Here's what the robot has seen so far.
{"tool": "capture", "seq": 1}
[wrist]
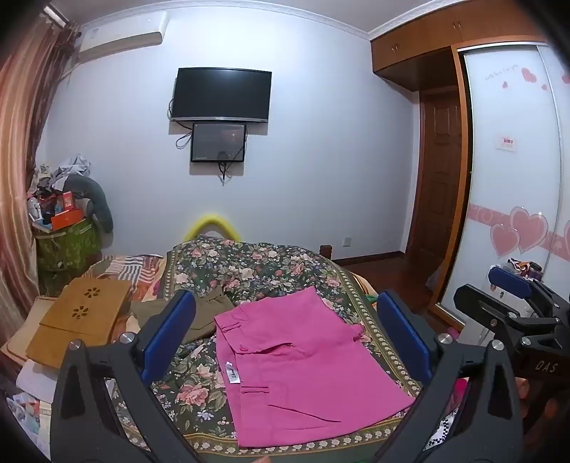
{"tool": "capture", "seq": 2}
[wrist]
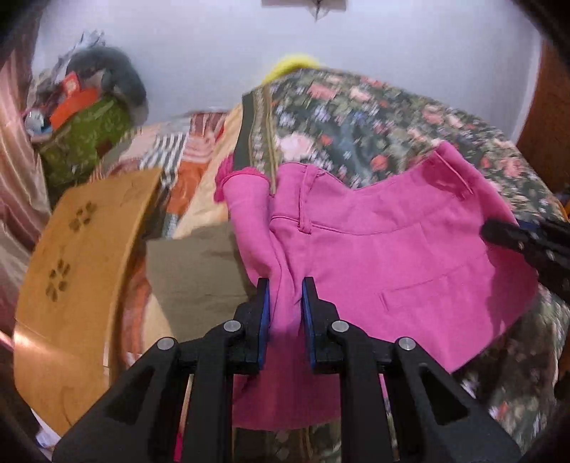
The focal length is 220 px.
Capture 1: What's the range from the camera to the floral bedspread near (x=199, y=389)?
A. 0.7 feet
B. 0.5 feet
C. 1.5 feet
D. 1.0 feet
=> D. 1.0 feet
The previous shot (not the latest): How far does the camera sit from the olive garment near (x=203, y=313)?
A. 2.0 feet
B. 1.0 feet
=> A. 2.0 feet
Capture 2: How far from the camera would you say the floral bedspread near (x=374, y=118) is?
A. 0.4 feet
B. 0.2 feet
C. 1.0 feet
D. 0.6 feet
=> C. 1.0 feet
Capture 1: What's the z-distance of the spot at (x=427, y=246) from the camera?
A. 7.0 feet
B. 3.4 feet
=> A. 7.0 feet
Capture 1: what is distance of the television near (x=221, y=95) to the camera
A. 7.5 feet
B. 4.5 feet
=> B. 4.5 feet
